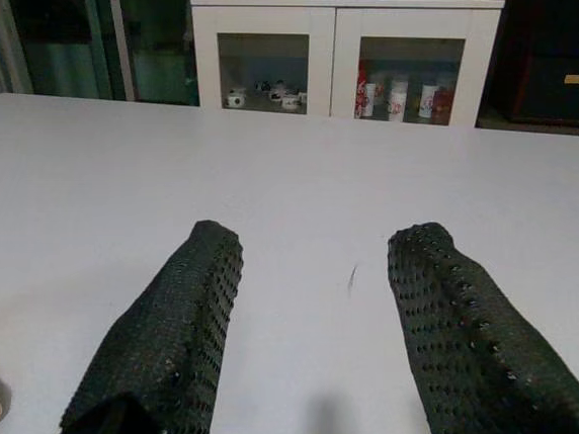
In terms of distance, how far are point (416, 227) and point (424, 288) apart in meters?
0.021

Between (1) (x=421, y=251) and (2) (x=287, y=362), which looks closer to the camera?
(1) (x=421, y=251)

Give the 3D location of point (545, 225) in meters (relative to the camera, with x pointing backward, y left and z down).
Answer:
(-0.313, -0.195, 0.006)

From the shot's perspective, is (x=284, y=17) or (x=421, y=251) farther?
(x=284, y=17)

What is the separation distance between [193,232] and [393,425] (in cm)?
12.7

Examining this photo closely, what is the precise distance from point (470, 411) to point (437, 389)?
11mm

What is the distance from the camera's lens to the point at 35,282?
0.246 m

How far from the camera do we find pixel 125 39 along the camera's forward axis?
1.254 metres

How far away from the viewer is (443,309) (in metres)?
0.073

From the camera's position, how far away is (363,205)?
13.27 inches

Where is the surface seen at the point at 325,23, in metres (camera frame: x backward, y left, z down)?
(-0.847, -0.075, -0.407)

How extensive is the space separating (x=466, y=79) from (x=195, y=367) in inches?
36.34

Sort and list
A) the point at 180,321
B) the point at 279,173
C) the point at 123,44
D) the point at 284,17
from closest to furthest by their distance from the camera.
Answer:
the point at 180,321
the point at 279,173
the point at 284,17
the point at 123,44

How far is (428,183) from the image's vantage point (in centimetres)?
38.1

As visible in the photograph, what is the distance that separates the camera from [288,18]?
0.855 m

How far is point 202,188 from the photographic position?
1.204 feet

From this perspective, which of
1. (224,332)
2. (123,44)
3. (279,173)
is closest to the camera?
(224,332)

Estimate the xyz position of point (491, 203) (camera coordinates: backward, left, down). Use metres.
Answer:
(-0.343, -0.169, -0.011)

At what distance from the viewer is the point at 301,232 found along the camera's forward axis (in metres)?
0.299

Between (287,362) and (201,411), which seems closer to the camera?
(201,411)

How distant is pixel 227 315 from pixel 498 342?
5.2cm

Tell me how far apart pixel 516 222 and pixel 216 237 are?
0.298 metres

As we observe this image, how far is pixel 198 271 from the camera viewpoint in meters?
0.074
